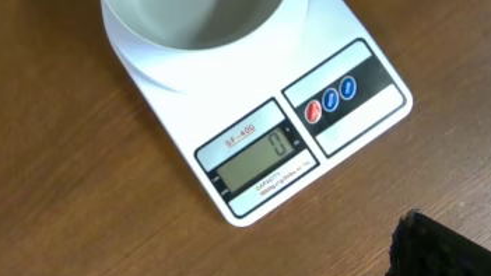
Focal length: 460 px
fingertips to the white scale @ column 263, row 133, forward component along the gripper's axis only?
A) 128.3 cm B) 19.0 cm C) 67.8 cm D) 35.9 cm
B
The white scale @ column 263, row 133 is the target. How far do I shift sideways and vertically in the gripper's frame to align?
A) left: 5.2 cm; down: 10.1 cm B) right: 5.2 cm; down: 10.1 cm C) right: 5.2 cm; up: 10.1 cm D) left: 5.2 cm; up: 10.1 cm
B
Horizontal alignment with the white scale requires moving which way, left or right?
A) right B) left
A
